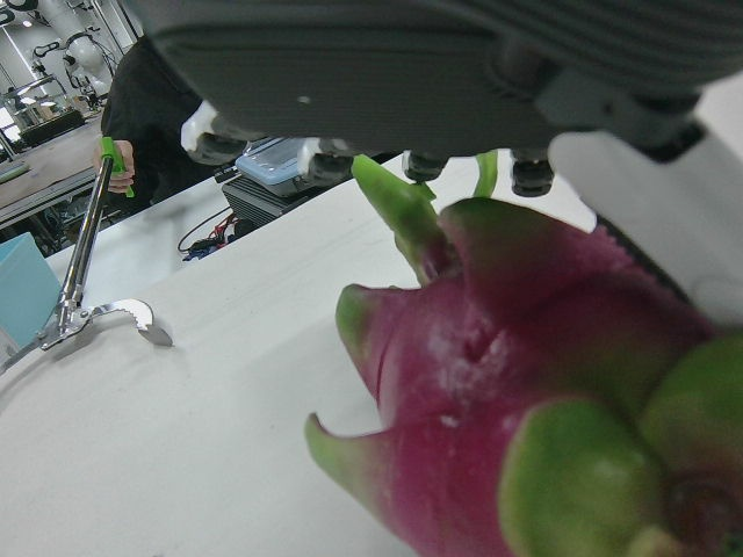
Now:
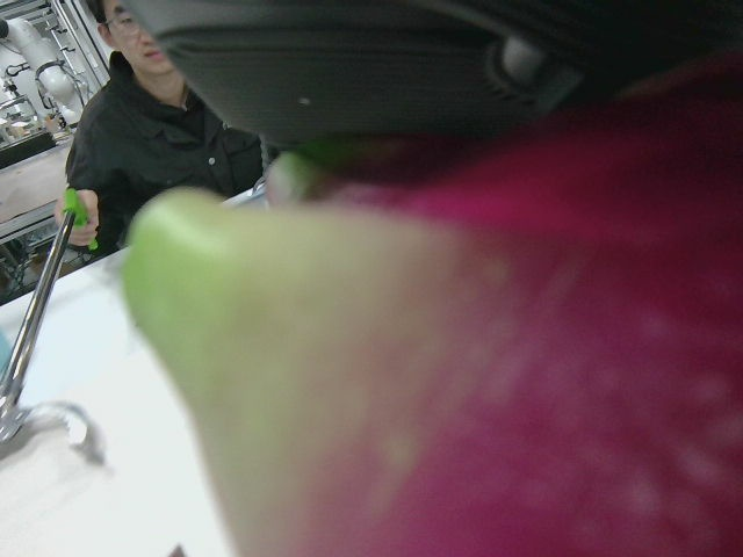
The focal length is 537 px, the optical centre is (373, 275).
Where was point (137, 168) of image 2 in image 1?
[172, 123]
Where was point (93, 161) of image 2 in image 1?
[128, 117]
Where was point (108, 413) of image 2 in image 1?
[171, 310]
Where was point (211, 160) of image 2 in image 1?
hidden
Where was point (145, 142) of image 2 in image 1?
[179, 96]
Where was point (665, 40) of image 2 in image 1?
on the gripper
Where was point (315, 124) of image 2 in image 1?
on the gripper
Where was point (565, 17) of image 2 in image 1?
on the gripper
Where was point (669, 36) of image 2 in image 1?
on the gripper
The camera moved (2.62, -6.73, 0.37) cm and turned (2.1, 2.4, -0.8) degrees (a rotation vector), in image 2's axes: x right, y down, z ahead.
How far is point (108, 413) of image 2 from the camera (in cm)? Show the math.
Match in image 1: (171, 310)
Lens distortion: small
Without the rotation = (171, 310) rotated by (-2.1, -2.4, 0.8) degrees = (144, 328)
Disparity in y = 328 - 413 = -85 px
Pixels from centre = 328 - 275 = 53 px
Depth = (focal length * move down - pixels from centre * move ahead) / disparity = (537 * (-6.73) - 53 * 0.37) / (-85) = (-3614.01 - 19.61) / (-85) = -3633.62 / (-85) = 42.7 cm
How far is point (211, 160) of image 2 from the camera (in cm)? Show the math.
Match in image 1: hidden, so can't triangulate
Estimated depth: about 126.4 cm
